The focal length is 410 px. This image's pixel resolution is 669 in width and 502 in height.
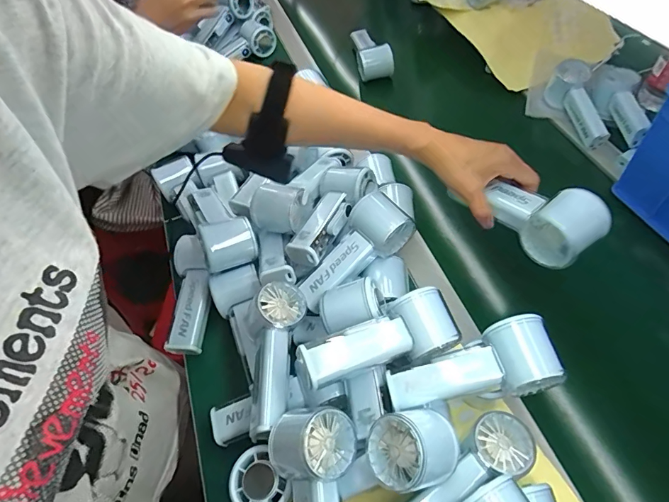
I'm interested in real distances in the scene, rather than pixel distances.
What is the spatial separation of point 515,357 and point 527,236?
11.4 cm

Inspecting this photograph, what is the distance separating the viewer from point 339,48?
1587 mm

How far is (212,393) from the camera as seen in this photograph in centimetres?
47.6

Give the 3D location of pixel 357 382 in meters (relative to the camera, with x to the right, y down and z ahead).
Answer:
(0.023, 0.123, 0.388)

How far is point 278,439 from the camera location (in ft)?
1.229

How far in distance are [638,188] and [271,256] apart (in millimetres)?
547

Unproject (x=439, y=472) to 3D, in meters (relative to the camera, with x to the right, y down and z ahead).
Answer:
(0.087, 0.181, 0.334)

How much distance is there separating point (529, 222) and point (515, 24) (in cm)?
60.1

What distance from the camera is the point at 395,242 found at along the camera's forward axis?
1.575ft

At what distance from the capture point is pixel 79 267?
0.726 feet

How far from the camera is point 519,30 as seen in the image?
0.784 meters

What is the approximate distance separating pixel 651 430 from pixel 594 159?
1.356 ft

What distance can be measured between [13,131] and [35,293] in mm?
73

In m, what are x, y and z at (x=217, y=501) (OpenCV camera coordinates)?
(-0.115, 0.249, 0.418)

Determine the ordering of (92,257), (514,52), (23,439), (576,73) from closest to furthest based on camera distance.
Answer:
(23,439)
(92,257)
(576,73)
(514,52)

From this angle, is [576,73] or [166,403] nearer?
[166,403]

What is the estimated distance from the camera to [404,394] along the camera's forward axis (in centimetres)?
37.4

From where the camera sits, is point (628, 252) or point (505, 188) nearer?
point (505, 188)

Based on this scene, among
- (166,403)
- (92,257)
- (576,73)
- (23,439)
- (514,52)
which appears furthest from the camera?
(514,52)

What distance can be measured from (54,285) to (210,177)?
1.435 feet

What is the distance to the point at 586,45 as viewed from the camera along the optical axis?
0.731 metres

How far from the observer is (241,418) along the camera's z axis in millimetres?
433

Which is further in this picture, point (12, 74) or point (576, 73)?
point (576, 73)
